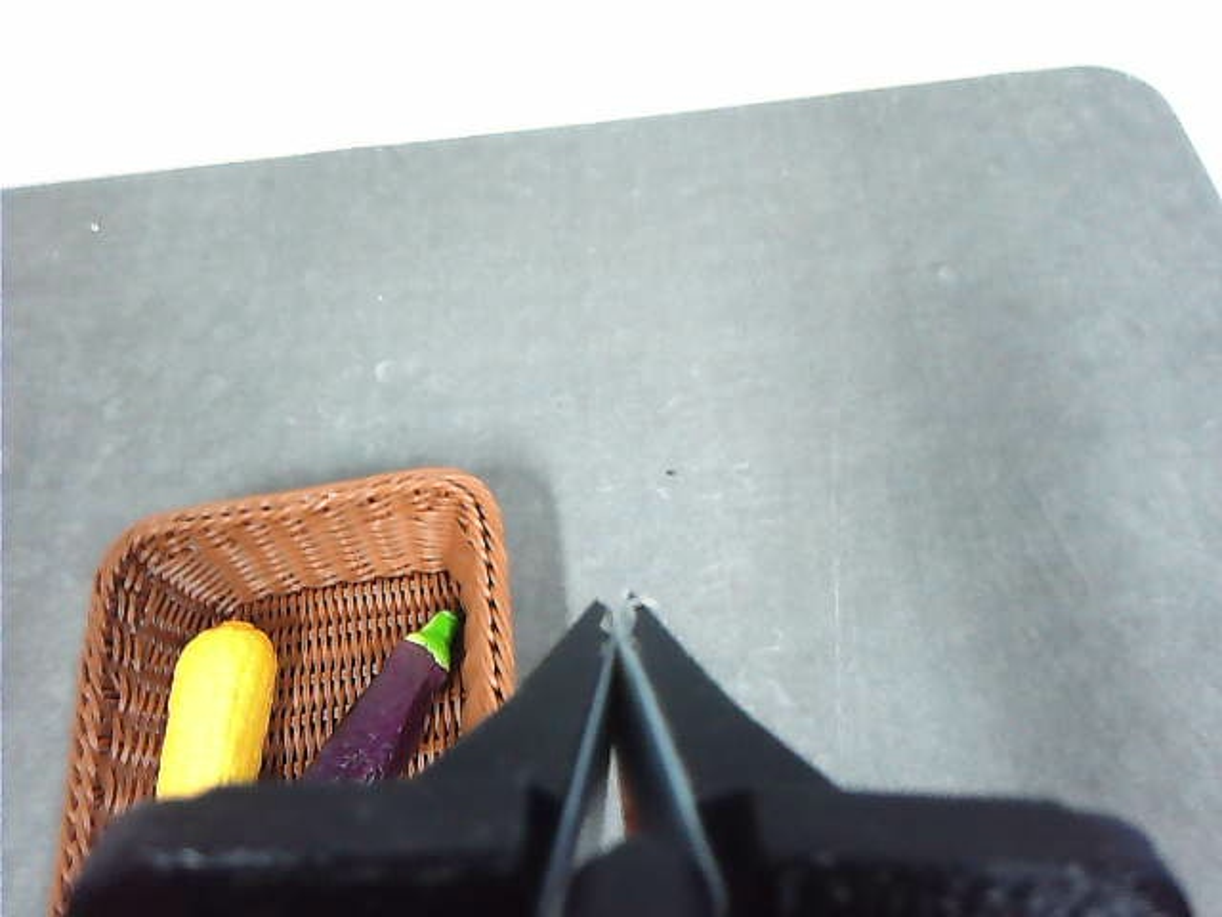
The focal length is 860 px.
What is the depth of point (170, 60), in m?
0.530
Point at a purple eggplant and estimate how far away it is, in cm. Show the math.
Position in the image: (388, 705)
Endpoints: (369, 685), (423, 724)
Span in the image = sqrt((423 - 369)^2 + (724 - 685)^2) = 67 px
Real span ≈ 3.1 cm
Depth = focal length * real span / span in the image = 860 * 3.1 / 67 = 39.8 cm
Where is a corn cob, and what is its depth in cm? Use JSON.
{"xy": [214, 705], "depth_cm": 38.4}
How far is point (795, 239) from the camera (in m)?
0.562
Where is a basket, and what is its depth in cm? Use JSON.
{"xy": [487, 574], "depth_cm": 40.1}
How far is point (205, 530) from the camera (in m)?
0.414
